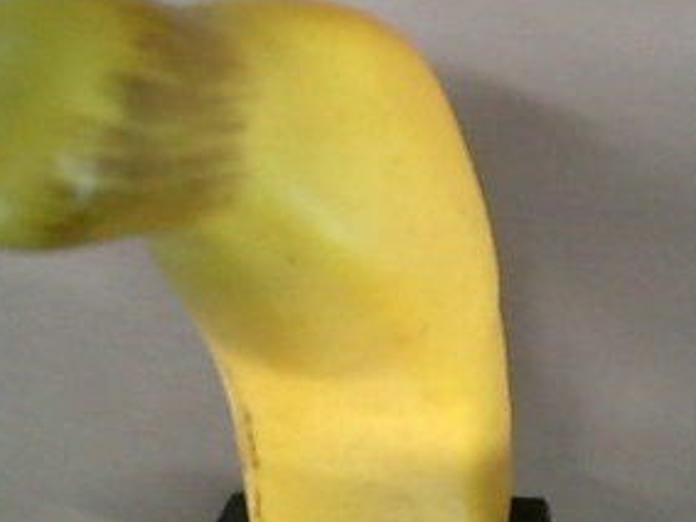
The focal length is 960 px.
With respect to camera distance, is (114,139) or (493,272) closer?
(114,139)

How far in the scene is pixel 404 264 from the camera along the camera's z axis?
0.101 m

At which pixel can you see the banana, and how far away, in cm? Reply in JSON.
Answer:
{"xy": [365, 313], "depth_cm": 10.3}

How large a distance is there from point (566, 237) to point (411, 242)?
70mm

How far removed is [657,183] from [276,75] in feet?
0.309

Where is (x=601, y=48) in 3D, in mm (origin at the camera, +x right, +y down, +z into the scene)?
(43, -36, 156)

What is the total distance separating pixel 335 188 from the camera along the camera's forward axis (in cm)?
9.2

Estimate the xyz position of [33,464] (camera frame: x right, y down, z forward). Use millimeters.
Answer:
(-57, 37, 182)

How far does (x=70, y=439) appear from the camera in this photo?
7.09 inches

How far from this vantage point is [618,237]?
0.534ft

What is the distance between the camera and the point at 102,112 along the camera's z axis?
0.207 feet

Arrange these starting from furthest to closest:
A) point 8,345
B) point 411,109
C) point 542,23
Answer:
point 8,345, point 542,23, point 411,109

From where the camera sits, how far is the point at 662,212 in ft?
0.528

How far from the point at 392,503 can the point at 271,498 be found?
0.051ft

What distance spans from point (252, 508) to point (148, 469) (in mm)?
55

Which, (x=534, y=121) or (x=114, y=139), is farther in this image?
(x=534, y=121)

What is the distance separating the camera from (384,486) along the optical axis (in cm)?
12.1

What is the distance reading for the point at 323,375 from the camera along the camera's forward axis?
0.368 ft
